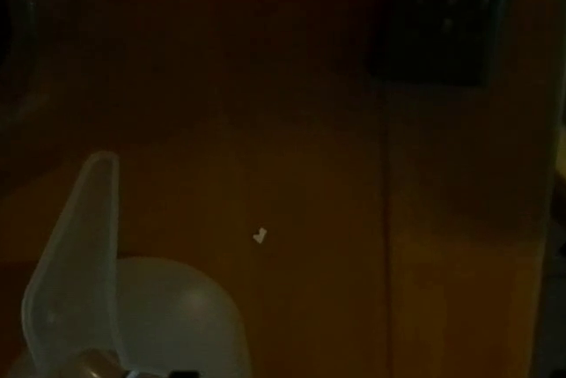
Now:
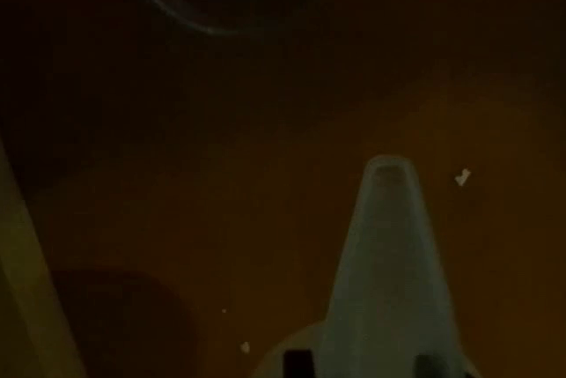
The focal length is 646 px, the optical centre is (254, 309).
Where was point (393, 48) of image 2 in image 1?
[178, 112]
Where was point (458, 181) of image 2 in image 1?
[256, 238]
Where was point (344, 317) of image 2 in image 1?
moved
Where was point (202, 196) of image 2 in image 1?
[1, 250]
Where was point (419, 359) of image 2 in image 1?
moved
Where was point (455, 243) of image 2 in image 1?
[260, 296]
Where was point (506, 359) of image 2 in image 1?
out of view
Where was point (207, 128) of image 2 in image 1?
out of view
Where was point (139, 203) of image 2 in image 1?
out of view
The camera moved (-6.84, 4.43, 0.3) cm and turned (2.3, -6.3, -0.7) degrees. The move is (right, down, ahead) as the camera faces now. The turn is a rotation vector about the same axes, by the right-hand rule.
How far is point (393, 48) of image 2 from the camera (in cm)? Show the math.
Same point in image 1: (178, 112)
Lens distortion: small
With the camera's turn undone = (178, 112) rotated by (-2.3, 6.3, 0.7) degrees = (252, 141)
Shift in x = 252 - 393 = -141 px
Pixels from centre = 252 - 254 = -2 px
Depth = (focal length × move right - pixels from centre × move ahead) / shift = (646 × (-6.84) - (-2) × 0.3) / (-141) = (-4418.64 - (-0.6)) / (-141) = -4418.04 / (-141) = 31.3 cm
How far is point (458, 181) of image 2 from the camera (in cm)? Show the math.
Same point in image 1: (256, 238)
Lens distortion: small
With the camera's turn undone = (256, 238) rotated by (-2.3, 6.3, 0.7) degrees = (328, 264)
Shift in x = 328 - 458 = -130 px
Pixels from centre = 328 - 254 = 74 px
Depth = (focal length × move right - pixels from centre × move ahead) / shift = (646 × (-6.84) - 74 × 0.3) / (-130) = (-4418.64 - 22.2) / (-130) = -4440.84 / (-130) = 34.2 cm
